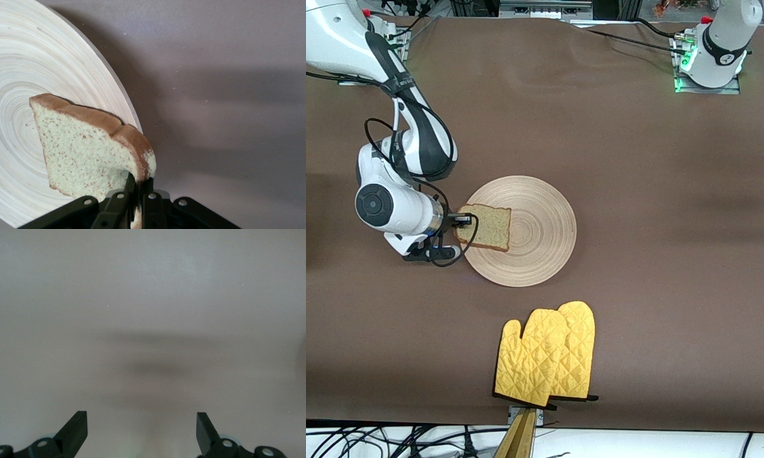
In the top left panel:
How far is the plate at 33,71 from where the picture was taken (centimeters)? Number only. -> 17.9
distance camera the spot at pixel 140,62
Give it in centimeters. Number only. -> 18.5
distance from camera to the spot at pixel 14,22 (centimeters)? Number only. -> 16.0
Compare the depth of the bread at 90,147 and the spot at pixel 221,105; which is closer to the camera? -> bread at 90,147
